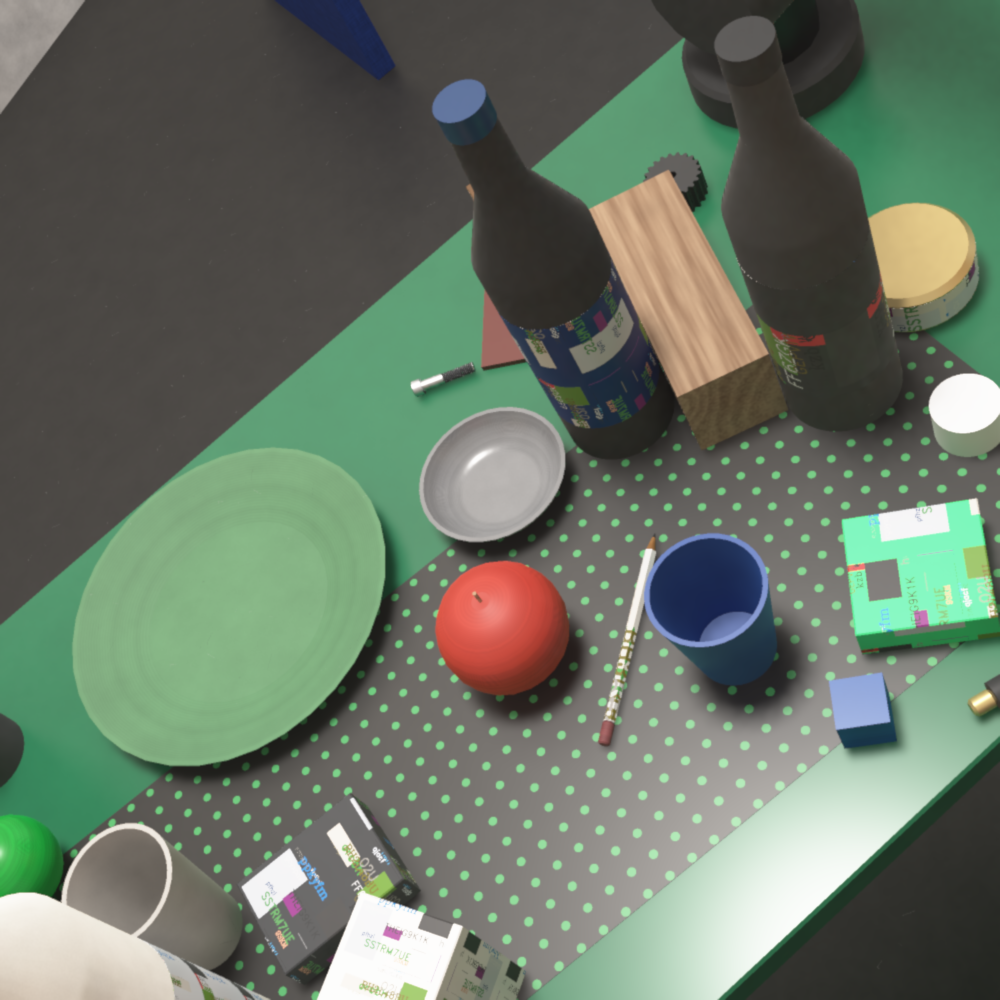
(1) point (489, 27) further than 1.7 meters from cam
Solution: Yes.
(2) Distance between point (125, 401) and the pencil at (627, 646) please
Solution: ~1.78 meters
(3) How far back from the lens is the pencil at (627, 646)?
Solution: Approximately 0.90 meters.
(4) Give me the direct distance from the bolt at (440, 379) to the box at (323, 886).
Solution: They're about 0.38 meters apart.
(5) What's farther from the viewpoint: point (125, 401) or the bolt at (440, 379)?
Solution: The farther one is point (125, 401).
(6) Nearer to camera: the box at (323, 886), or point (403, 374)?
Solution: That's the box at (323, 886).
